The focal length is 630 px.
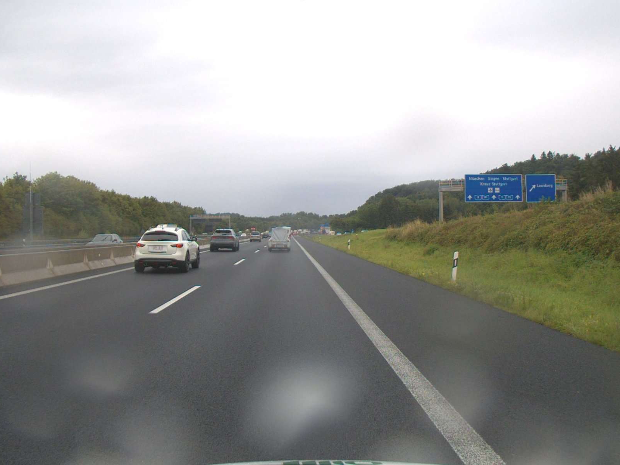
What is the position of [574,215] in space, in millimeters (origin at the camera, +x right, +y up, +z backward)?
(9534, 573, -22732)

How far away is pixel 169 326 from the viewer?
33.9 ft

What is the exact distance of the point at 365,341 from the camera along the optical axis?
29.1 ft

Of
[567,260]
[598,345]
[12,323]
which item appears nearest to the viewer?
[598,345]

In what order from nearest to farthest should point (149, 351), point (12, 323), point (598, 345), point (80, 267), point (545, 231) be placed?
point (149, 351), point (598, 345), point (12, 323), point (80, 267), point (545, 231)

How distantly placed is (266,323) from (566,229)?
14.9m

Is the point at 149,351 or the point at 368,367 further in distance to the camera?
the point at 149,351

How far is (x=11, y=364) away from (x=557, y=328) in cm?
857

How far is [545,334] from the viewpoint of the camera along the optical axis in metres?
9.78

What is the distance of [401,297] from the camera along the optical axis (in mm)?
15412

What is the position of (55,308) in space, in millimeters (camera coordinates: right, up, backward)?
(-5035, -1438, -12312)

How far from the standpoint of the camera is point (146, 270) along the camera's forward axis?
24.7 meters

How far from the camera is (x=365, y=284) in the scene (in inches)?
755

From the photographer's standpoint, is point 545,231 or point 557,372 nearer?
point 557,372

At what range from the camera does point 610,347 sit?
8645 millimetres

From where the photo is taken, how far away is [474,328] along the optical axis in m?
10.3

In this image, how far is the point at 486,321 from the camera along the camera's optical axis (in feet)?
36.9

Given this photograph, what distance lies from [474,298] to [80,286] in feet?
34.2

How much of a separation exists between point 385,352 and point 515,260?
16.3m

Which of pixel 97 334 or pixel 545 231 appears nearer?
pixel 97 334

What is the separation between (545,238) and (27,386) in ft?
67.1

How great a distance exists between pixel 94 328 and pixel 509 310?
8326 millimetres

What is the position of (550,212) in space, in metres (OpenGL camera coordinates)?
(10.28, 0.81, -26.95)
